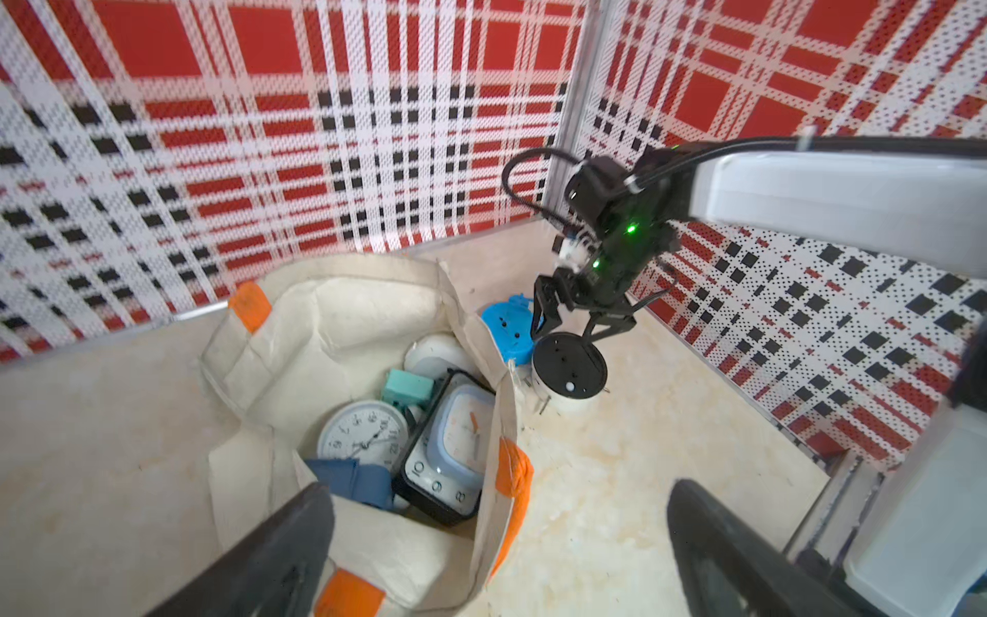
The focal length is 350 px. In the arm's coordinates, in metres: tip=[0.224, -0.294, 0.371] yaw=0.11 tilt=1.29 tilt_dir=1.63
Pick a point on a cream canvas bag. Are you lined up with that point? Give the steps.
Cream canvas bag: pixel (341, 321)
Spot straight below the gripper: below the image
Gap right in the image ≈ -0.156 m
Gap up in the image ≈ 0.258 m
Image right, in the arm's axes = (cos(yaw), sin(yaw)) = (cos(0.11), sin(0.11)) = (0.994, 0.110)
Image up, in the arm's axes = (-sin(yaw), cos(yaw)) = (-0.110, 0.994)
Move = gap right · image right + gap up · image up = -0.156 · (0.994, 0.110) + 0.258 · (-0.110, 0.994) = (-0.183, 0.239) m
New position = tip + move = (0.224, -0.294) + (-0.183, 0.239) = (0.041, -0.055) m
Distance to move = √((-0.183)² + 0.239²) = 0.301 m
Lined up (within 0.02 m)? 0.301 ≥ 0.02, so no
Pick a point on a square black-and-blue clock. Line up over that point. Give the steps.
Square black-and-blue clock: pixel (455, 453)
Spot straight below the gripper: below the image
Gap right in the image ≈ -0.007 m
Gap up in the image ≈ 0.127 m
Image right, in the arm's axes = (cos(yaw), sin(yaw)) = (cos(0.11), sin(0.11)) = (0.994, 0.110)
Image up, in the arm's axes = (-sin(yaw), cos(yaw)) = (-0.110, 0.994)
Move = gap right · image right + gap up · image up = -0.007 · (0.994, 0.110) + 0.127 · (-0.110, 0.994) = (-0.021, 0.125) m
New position = tip + move = (0.224, -0.294) + (-0.021, 0.125) = (0.203, -0.169) m
Distance to move = √((-0.021)² + 0.125²) = 0.127 m
Lined up before moving (within 0.02 m)? 0.127 ≥ 0.02, so no
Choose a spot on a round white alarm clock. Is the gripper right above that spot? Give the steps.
Round white alarm clock: pixel (362, 434)
Spot straight below the gripper: below the image
Gap right in the image ≈ -0.118 m
Gap up in the image ≈ 0.169 m
Image right, in the arm's axes = (cos(yaw), sin(yaw)) = (cos(0.11), sin(0.11)) = (0.994, 0.110)
Image up, in the arm's axes = (-sin(yaw), cos(yaw)) = (-0.110, 0.994)
Move = gap right · image right + gap up · image up = -0.118 · (0.994, 0.110) + 0.169 · (-0.110, 0.994) = (-0.136, 0.155) m
New position = tip + move = (0.224, -0.294) + (-0.136, 0.155) = (0.088, -0.139) m
Distance to move = √((-0.136)² + 0.155²) = 0.206 m
Lined up (within 0.02 m)? 0.206 ≥ 0.02, so no
